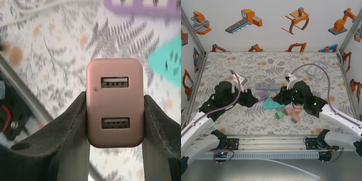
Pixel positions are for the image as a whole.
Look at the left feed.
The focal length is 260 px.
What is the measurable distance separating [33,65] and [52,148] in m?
0.425

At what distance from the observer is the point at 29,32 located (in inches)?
19.70

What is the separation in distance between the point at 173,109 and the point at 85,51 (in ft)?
0.554

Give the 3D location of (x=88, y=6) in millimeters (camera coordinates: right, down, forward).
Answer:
(-3, -137, 418)

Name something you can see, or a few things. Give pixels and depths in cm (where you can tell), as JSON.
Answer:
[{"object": "white cable", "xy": [40, 7]}, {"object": "pink USB charger plug", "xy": [115, 110], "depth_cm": 11.7}]

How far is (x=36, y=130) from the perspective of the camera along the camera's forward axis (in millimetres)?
465

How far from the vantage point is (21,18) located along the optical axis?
0.519 m

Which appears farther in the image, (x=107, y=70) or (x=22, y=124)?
(x=22, y=124)

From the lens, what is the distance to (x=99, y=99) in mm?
118

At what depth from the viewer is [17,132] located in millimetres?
478

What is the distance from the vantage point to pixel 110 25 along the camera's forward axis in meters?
0.389

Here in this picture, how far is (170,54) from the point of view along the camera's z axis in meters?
0.291

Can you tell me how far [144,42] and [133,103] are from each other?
0.252 metres

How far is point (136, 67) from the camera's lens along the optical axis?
116 mm

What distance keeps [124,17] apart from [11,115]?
26.9 cm

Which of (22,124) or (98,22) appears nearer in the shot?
(98,22)

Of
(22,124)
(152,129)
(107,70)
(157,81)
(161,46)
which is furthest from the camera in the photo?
(22,124)

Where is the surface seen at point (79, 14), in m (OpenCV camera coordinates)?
(-0.019, -0.126, 0.429)
